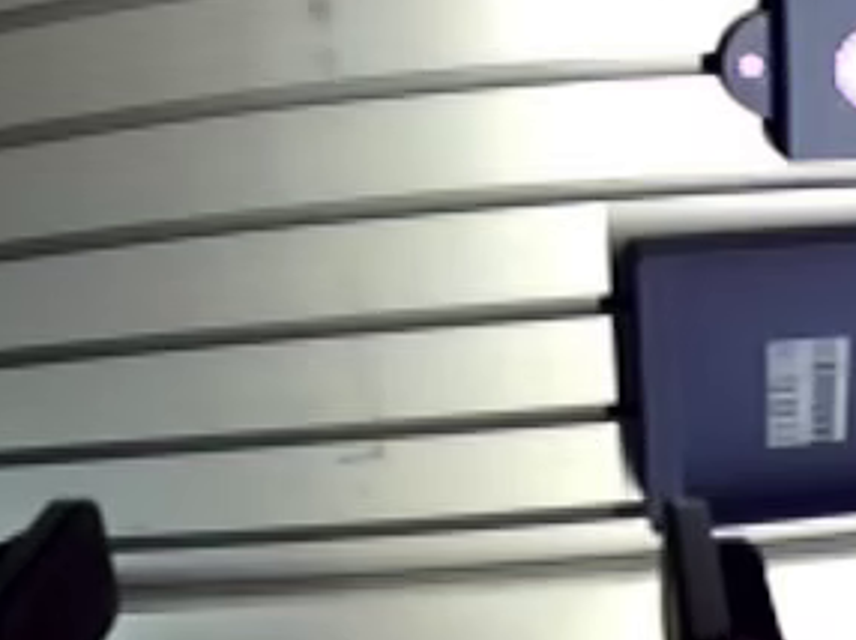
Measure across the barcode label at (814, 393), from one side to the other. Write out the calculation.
Actual span ≈ 3.7 cm
Edge pixels: (767, 393), (848, 393)
Apparent span = 848 - 767 = 81 px
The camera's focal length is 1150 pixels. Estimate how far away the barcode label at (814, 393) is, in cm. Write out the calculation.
Depth = focal length × actual span / apparent span = 1150 × 3.7 / 81 = 52.5 cm
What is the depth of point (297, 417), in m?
0.49
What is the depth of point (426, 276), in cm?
47.3
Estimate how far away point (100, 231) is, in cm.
45.8
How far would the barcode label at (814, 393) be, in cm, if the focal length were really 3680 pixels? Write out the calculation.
Depth = focal length × actual span / apparent span = 3680 × 3.7 / 81 = 168.1 cm
